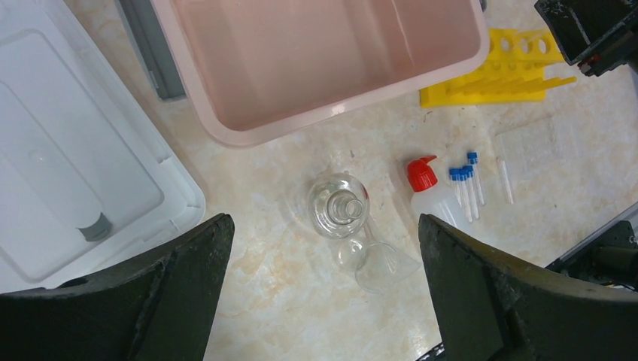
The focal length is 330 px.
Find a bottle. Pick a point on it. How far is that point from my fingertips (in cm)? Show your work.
Where the fingertips would meet: pixel (324, 222), depth ≈ 14.9 cm
Bottle: pixel (435, 201), depth ≈ 42.1 cm
Forward = object depth - fingertip depth = 42.1 - 14.9 = 27.2 cm
Right of the fingertips ≈ 14.4 cm
Down from the fingertips ≈ 0.7 cm
Straight-line distance = √(forward² + right² + down²) = √(27.2² + 14.4² + 0.7²) = 30.8 cm
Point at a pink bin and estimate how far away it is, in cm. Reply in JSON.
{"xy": [287, 62], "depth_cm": 40.4}
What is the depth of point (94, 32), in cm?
34.1
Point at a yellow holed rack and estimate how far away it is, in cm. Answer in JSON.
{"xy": [466, 88], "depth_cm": 46.1}
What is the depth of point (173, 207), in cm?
35.7
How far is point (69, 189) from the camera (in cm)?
33.1
